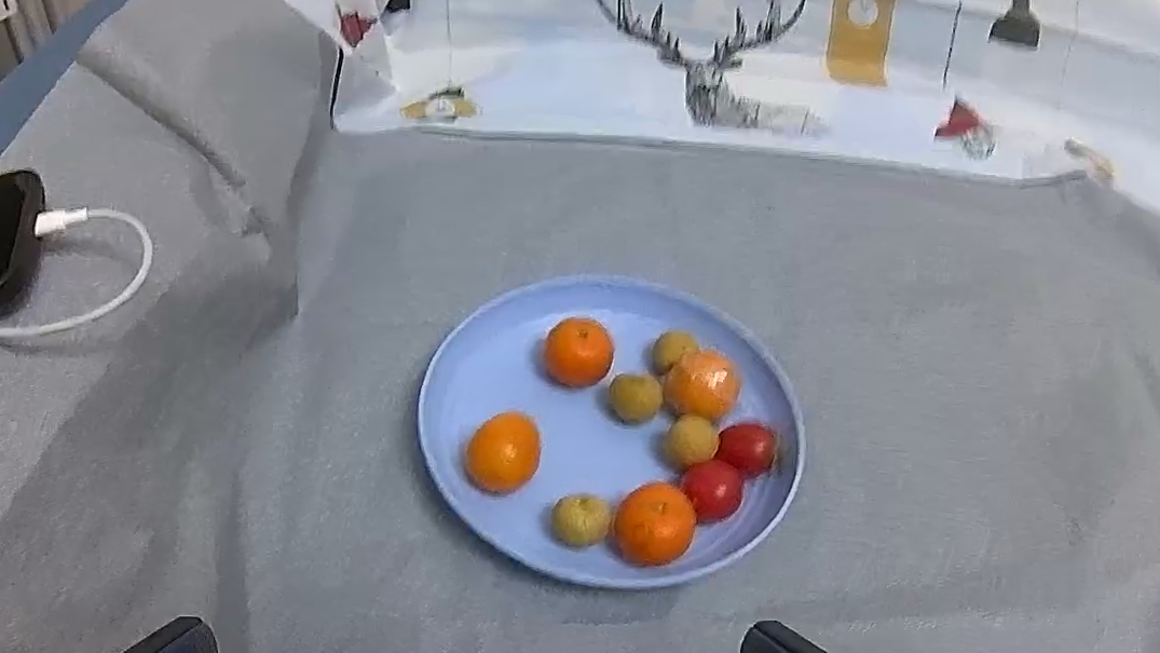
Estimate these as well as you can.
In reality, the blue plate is 189 mm wide.
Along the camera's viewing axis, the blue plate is 414 mm out.
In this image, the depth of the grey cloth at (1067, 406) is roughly 405 mm.
